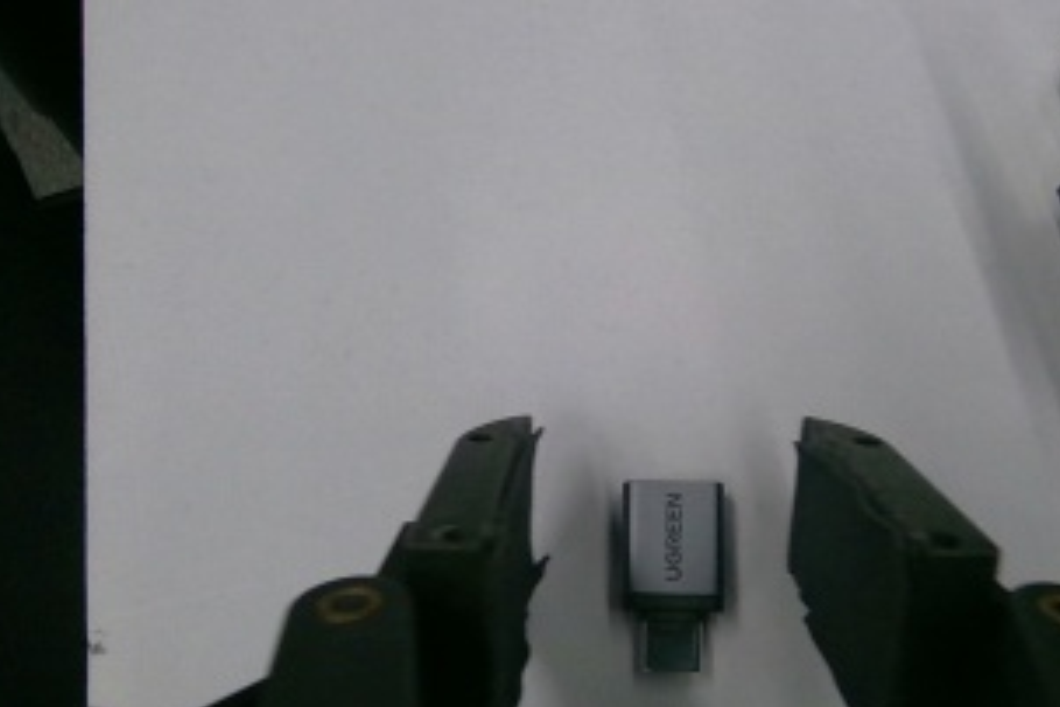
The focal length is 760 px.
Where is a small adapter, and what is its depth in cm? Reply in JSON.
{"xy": [669, 509], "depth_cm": 10.8}
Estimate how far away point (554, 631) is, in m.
0.112
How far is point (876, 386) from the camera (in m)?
0.119
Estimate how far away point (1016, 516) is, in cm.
11.2
